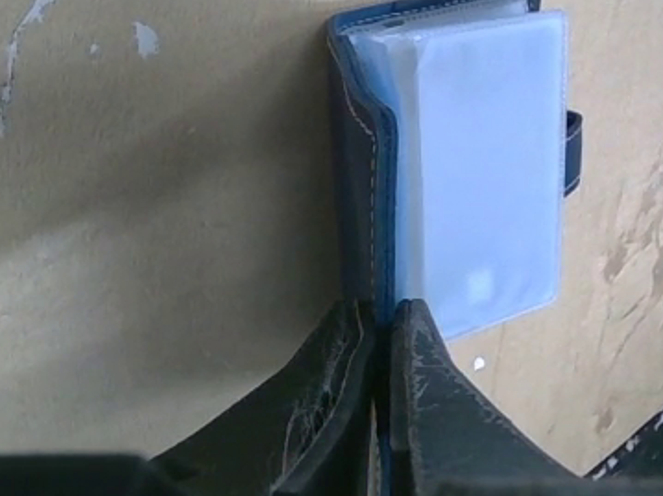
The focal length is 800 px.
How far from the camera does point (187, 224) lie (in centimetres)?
18.8

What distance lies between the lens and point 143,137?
0.174m

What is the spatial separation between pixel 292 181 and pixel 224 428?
0.392ft

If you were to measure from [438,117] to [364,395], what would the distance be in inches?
4.03

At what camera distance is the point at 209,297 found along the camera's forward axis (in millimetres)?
199

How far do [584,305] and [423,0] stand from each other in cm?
15.5

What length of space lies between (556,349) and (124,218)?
0.189 metres

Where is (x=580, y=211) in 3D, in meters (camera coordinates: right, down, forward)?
(0.093, -0.014, 0.286)

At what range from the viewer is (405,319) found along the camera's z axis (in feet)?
0.419

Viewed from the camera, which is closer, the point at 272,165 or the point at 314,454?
the point at 314,454

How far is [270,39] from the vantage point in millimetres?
184

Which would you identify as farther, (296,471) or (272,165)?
(272,165)

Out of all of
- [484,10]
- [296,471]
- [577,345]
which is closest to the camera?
[296,471]

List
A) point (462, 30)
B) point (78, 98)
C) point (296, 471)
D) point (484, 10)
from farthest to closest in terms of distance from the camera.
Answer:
point (484, 10) > point (462, 30) > point (78, 98) > point (296, 471)

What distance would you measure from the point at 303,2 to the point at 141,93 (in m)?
0.045

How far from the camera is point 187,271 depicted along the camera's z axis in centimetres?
19.2

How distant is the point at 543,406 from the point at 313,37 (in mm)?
189

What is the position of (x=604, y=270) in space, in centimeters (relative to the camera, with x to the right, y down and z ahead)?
(11.0, 0.9, 30.9)

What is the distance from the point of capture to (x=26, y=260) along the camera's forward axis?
16.9cm

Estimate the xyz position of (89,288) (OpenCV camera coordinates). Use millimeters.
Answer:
(-51, 8, 179)

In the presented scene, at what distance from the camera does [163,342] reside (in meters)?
0.195

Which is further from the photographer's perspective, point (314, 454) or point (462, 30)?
point (462, 30)

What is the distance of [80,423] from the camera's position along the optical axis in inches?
7.44
